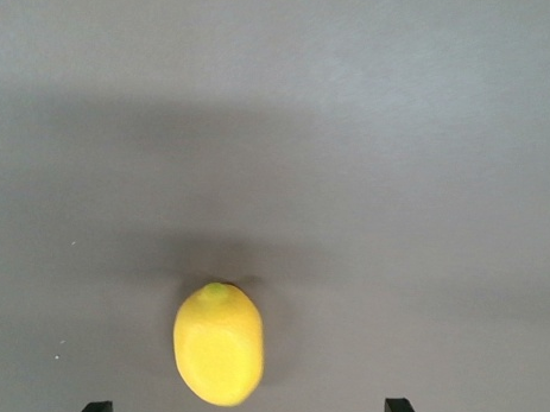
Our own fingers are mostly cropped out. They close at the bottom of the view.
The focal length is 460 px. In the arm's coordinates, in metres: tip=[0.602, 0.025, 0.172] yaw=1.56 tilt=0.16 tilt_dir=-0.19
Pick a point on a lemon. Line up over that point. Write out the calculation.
Lemon: at (217, 327)
Going straight down, the gripper lands at: (269, 259)
Offset right in the picture ≈ -0.032 m
Offset up in the picture ≈ -0.030 m
Picture right, in the arm's axes = (cos(yaw), sin(yaw)) = (cos(1.56), sin(1.56)) = (0.011, 1.000)
Picture up, in the arm's axes = (-sin(yaw), cos(yaw)) = (-1.000, 0.011)
Move = offset right * picture right + offset up * picture up = -0.032 * (0.011, 1.000) + (-0.030) * (-1.000, 0.011) = (0.030, -0.032) m
Target = tip + move = (0.602, 0.025) + (0.030, -0.032) = (0.632, -0.007) m
Distance to move = sqrt(0.030^2 + (-0.032)^2) = 0.044 m
Lined up already (within 0.02 m)? 0.044 >= 0.02, so no
